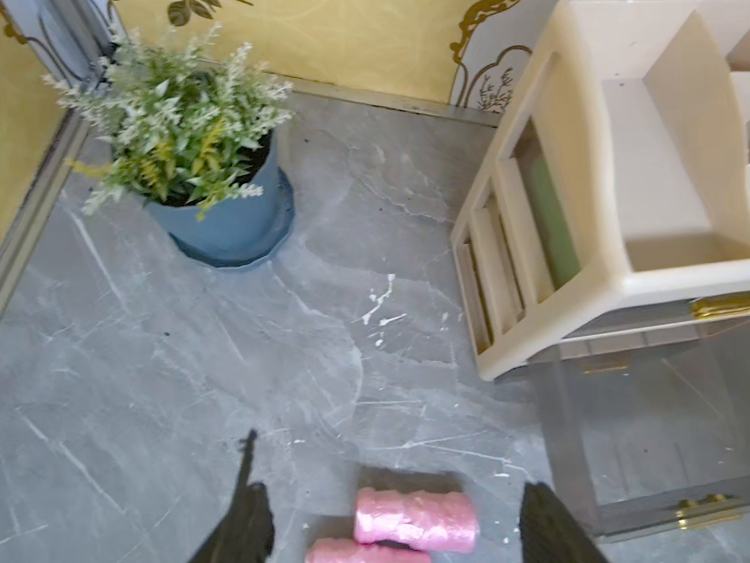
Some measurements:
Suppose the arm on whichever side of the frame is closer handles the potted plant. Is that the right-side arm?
no
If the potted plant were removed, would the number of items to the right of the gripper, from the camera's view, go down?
no
